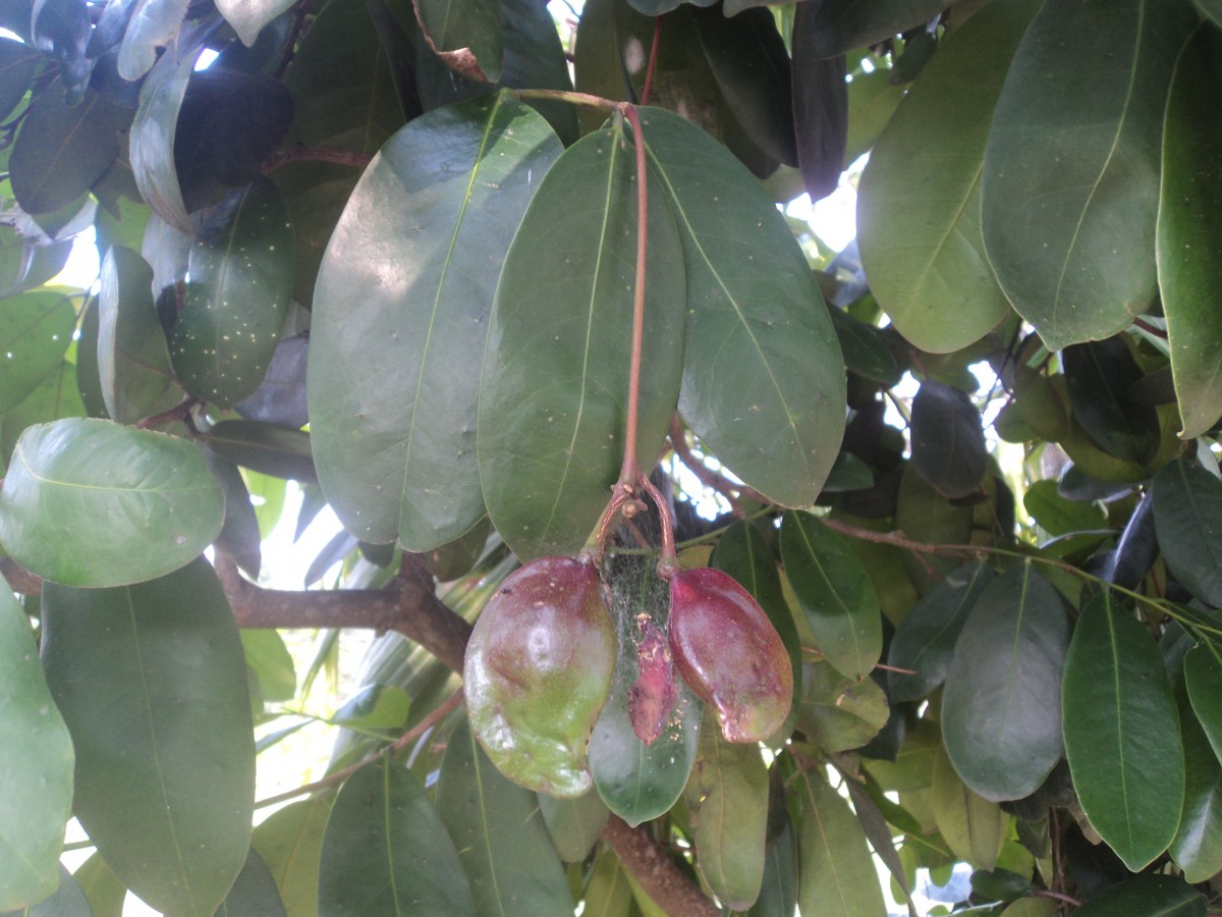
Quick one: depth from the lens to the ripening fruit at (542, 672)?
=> 13.0 inches.
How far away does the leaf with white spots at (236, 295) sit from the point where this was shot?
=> 18.5 inches.
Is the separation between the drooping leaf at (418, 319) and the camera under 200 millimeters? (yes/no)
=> No.
